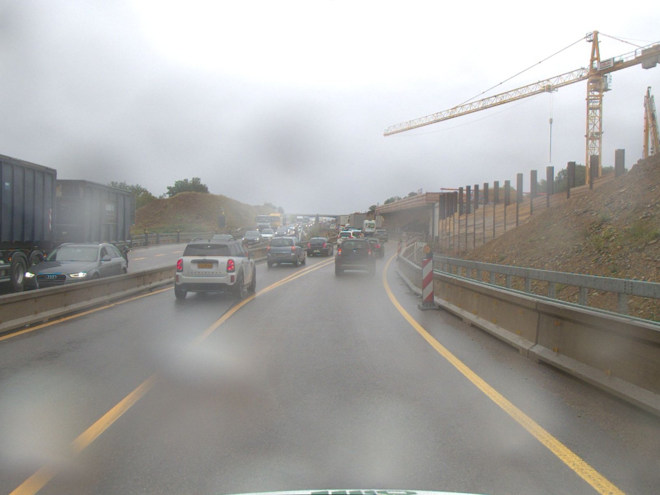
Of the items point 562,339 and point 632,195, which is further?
point 632,195

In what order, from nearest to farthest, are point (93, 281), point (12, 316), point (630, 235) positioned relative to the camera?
point (12, 316) → point (93, 281) → point (630, 235)

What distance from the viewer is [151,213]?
16857mm

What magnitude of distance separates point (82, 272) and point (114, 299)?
1705 millimetres

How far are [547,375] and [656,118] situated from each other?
62.4 metres

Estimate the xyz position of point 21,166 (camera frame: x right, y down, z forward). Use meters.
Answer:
(-9.31, -2.33, 20.09)

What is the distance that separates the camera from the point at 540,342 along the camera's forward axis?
9389mm

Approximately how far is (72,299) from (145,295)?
463 cm

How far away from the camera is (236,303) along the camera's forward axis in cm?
1719

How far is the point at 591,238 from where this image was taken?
71.7 ft

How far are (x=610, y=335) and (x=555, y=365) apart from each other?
150 cm

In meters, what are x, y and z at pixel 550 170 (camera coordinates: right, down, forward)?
(14.33, -4.76, 43.33)

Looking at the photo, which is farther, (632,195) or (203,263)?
(632,195)

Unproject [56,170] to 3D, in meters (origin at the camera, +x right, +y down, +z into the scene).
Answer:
(-9.40, -2.50, 22.82)

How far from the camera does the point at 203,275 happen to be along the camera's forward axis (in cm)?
1704

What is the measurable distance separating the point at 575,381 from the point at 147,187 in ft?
39.5

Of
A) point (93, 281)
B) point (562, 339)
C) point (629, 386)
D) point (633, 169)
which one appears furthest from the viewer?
point (633, 169)

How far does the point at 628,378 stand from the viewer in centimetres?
687

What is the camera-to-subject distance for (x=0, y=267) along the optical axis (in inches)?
734

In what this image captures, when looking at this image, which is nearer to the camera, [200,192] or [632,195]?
[200,192]

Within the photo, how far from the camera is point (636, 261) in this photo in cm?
1684

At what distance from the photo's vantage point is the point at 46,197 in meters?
22.0

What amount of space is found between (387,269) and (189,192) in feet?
17.7
